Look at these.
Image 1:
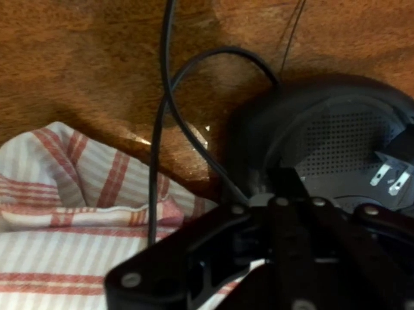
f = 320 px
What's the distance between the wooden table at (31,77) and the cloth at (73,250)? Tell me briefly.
approx 4.1 inches
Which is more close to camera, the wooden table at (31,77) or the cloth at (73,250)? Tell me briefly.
Should be the cloth.
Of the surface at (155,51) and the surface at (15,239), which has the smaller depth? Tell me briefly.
That's the surface at (15,239).
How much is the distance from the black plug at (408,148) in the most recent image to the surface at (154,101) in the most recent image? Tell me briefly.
They're about 5.9 inches apart.
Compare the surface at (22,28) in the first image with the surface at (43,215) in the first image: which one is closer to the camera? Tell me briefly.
The surface at (43,215) in the first image is in front.
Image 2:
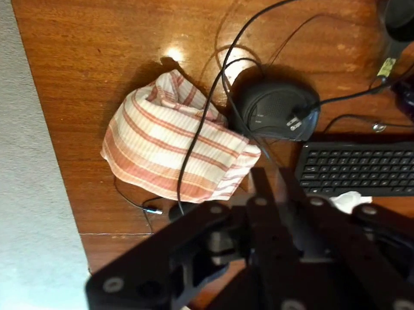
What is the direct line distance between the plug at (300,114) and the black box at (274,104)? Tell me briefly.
approx 1.6 inches
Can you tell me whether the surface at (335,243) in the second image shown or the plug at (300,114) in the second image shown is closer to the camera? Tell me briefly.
Closer: the surface at (335,243) in the second image shown
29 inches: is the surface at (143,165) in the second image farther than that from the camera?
nope
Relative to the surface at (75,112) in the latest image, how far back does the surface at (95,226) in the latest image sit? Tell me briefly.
Estimated 6.5 inches.
